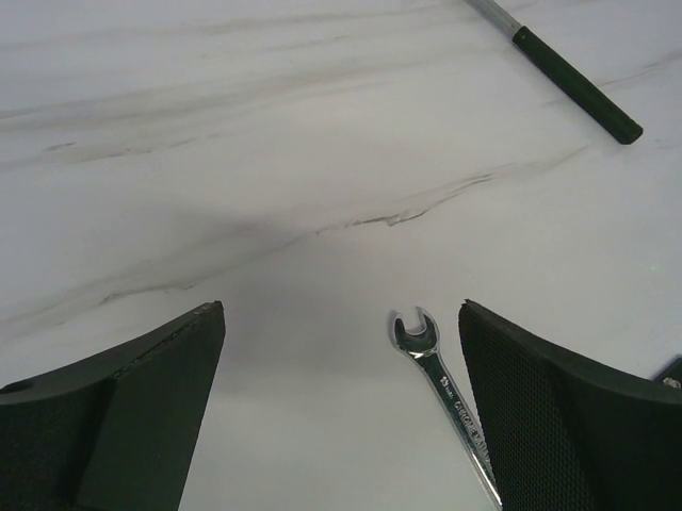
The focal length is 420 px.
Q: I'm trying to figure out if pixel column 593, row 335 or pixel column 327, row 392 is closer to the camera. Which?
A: pixel column 327, row 392
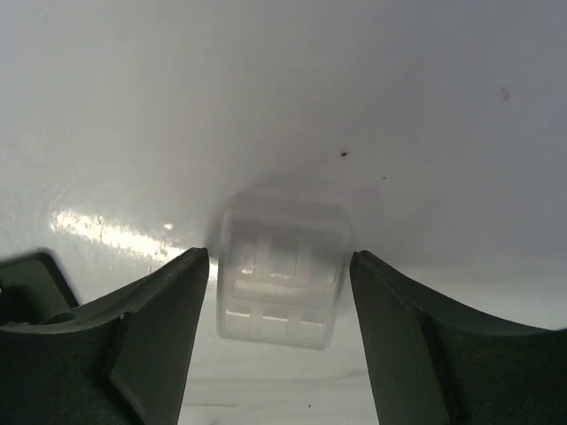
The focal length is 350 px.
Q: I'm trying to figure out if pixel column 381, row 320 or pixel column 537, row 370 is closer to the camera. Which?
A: pixel column 537, row 370
